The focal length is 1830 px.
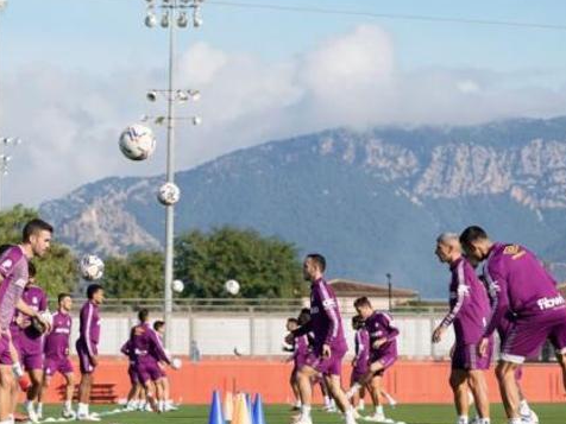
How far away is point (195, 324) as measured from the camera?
61.9m

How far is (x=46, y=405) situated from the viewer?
131 ft

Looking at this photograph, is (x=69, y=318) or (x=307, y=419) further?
(x=69, y=318)

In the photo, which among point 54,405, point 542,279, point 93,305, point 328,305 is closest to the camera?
point 542,279

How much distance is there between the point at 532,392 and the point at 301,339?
732 inches

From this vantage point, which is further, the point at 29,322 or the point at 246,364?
the point at 246,364

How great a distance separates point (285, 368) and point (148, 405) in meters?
10.7

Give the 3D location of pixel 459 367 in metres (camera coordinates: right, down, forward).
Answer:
(1.88, 1.66, 19.59)

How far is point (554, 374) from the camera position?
48328mm

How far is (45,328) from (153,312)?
5275 cm

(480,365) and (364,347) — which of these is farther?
(364,347)

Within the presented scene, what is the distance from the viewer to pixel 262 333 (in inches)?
2402

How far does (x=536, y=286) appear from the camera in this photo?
17.5 metres

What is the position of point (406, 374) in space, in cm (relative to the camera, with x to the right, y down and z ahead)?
(317, 420, 4743)

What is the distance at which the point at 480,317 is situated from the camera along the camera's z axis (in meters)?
20.1

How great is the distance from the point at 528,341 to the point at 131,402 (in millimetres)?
19397

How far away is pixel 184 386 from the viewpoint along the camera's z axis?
46.3 m

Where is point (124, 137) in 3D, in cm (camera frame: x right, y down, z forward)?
(-381, -180, 4391)

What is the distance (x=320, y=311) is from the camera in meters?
21.8

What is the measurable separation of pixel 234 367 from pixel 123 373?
288 cm

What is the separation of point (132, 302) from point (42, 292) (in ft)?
146

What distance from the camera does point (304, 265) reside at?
70.7 feet

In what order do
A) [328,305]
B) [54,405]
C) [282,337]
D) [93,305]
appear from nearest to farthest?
[328,305], [93,305], [54,405], [282,337]
